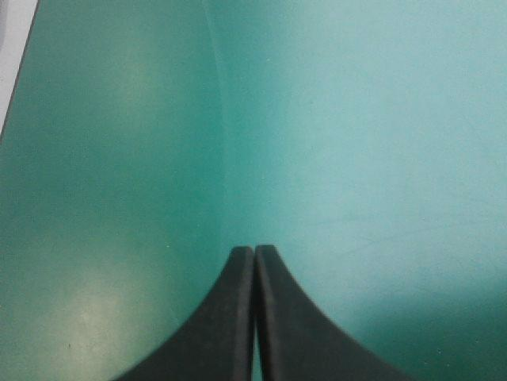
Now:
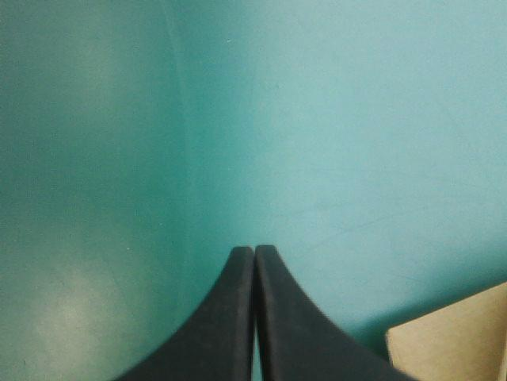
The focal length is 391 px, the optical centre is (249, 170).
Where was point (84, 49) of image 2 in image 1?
[135, 63]
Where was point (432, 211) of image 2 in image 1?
[458, 228]
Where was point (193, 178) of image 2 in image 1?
[230, 185]
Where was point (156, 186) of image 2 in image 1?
[195, 190]
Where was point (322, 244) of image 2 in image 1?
[349, 253]
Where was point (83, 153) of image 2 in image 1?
[130, 157]
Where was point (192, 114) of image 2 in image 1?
[231, 126]
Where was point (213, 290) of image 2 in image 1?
on the gripper
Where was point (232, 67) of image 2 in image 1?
[269, 83]
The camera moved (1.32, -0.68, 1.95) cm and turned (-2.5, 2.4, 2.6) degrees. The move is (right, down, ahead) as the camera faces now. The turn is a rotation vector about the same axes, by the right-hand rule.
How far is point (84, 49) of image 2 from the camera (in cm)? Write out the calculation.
In image 1: (135, 63)
Lens distortion: small
Corrected for the turn = (135, 63) rotated by (2.5, -2.4, -2.6) degrees = (110, 49)
Disparity in x = 110 - 84 = 26 px
Pixels from centre = 110 - 249 = -139 px
Depth = (focal length * move right - pixels from centre * move ahead) / disparity = (391 * 1.32 - (-139) * 1.95) / 26 = (516.12 - (-271.05)) / 26 = 787.17 / 26 = 30.3 cm
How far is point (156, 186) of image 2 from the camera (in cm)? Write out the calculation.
In image 1: (195, 190)
Lens distortion: small
Corrected for the turn = (195, 190) rotated by (2.5, -2.4, -2.6) degrees = (179, 176)
Disparity in x = 179 - 156 = 23 px
Pixels from centre = 179 - 249 = -70 px
Depth = (focal length * move right - pixels from centre * move ahead) / disparity = (391 * 1.32 - (-70) * 1.95) / 23 = (516.12 - (-136.5)) / 23 = 652.62 / 23 = 28.4 cm
